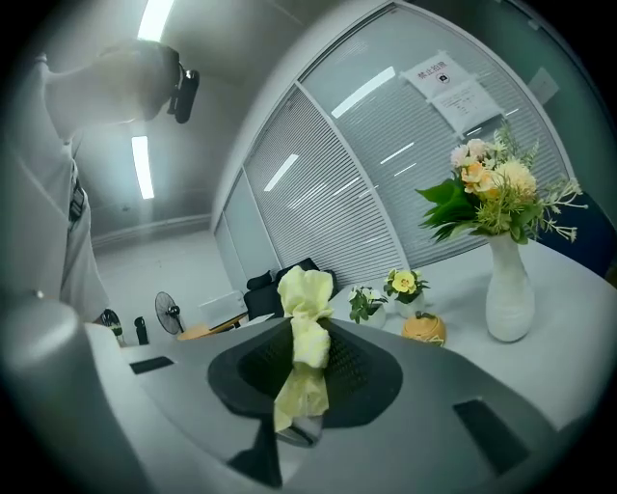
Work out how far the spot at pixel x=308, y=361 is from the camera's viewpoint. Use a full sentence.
The spot at pixel x=308, y=361 has a depth from the camera of 85 millimeters.
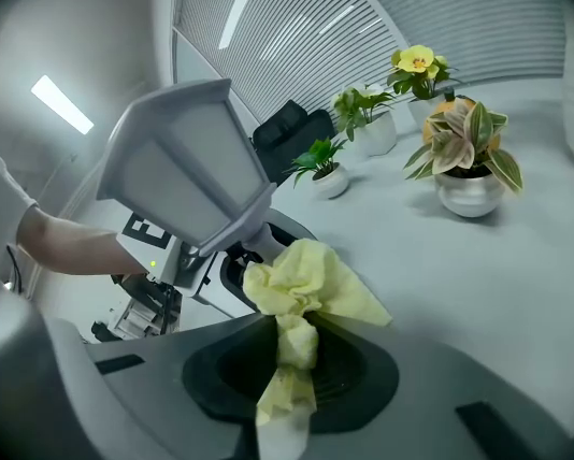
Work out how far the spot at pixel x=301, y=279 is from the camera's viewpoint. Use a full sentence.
The spot at pixel x=301, y=279 has a depth from the camera of 106 millimeters.
